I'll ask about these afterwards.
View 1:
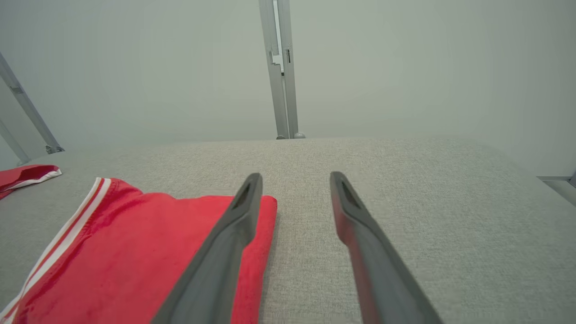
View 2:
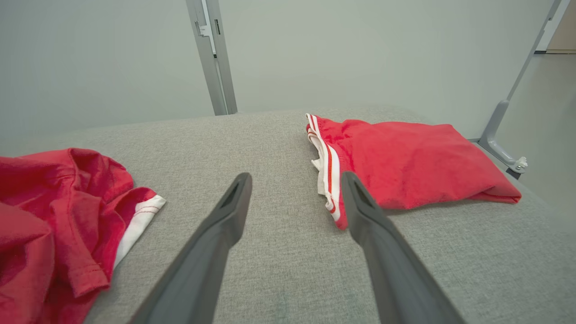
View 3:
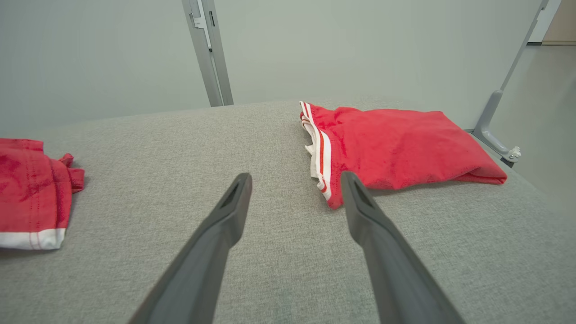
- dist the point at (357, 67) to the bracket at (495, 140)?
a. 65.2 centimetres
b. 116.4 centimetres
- a.
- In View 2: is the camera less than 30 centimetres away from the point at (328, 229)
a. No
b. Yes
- b.
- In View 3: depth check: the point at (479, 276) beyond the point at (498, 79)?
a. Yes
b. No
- b.
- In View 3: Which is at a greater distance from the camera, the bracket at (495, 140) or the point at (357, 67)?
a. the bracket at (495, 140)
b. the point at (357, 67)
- a.
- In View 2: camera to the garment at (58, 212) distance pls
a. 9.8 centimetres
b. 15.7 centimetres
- b.
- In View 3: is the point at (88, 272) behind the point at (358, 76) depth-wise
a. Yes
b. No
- b.
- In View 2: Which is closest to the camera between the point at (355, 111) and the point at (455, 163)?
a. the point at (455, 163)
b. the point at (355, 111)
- a.
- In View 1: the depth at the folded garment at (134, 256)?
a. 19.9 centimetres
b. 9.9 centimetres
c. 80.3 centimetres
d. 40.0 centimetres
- a.
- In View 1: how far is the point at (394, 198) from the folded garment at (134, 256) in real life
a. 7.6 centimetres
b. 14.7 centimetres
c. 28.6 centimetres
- c.
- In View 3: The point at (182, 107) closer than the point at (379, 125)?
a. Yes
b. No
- b.
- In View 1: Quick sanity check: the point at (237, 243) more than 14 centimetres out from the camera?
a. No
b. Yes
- a.
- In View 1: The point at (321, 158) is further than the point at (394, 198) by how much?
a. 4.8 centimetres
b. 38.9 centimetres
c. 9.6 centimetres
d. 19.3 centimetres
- c.
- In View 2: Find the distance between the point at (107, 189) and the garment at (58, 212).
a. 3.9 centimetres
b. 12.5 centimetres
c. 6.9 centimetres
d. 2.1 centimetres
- c.
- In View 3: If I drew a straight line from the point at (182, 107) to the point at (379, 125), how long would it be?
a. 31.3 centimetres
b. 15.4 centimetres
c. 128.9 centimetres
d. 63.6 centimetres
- d.
